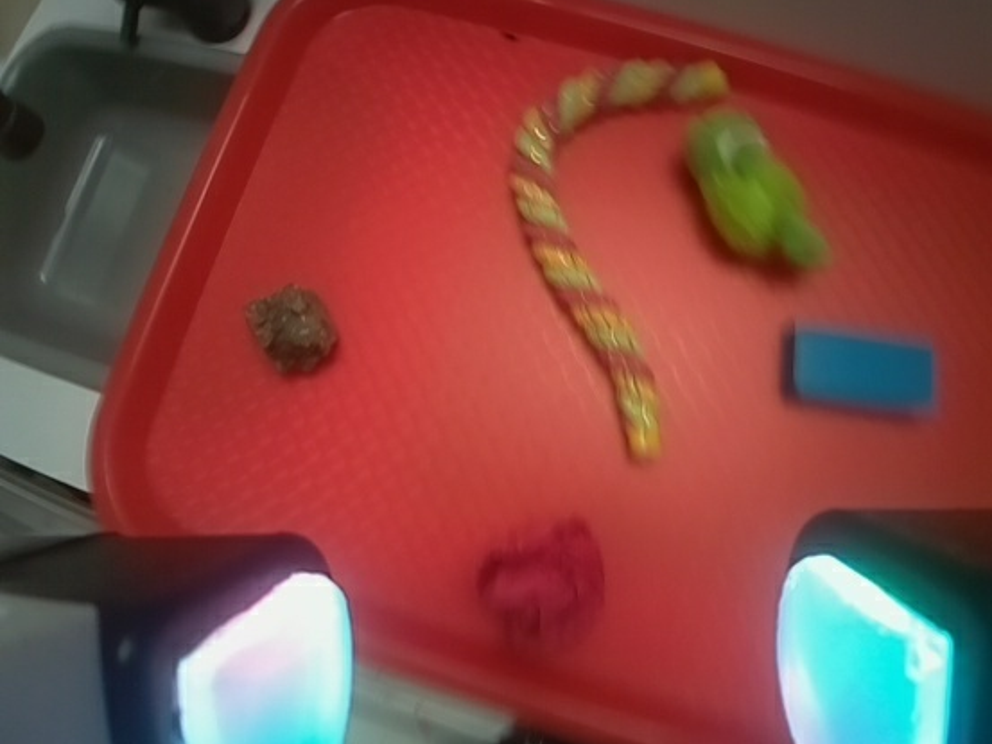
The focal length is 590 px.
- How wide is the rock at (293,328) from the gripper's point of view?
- 1.2 in
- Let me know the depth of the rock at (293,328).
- 9.4 in
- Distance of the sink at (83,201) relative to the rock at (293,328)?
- 6.2 in
